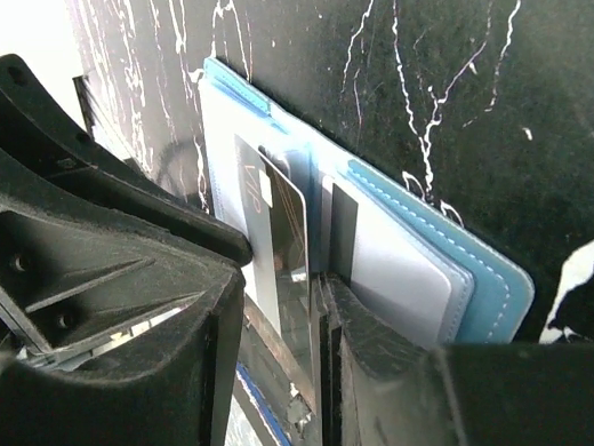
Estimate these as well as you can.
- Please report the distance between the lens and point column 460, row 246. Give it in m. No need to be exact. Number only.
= 0.10
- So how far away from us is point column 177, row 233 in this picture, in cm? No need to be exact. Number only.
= 18
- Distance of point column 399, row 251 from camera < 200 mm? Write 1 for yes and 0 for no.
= 1
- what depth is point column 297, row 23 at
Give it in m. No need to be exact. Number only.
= 0.13
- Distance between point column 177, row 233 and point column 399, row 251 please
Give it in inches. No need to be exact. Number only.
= 4
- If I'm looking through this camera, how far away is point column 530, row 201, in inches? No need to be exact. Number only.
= 3
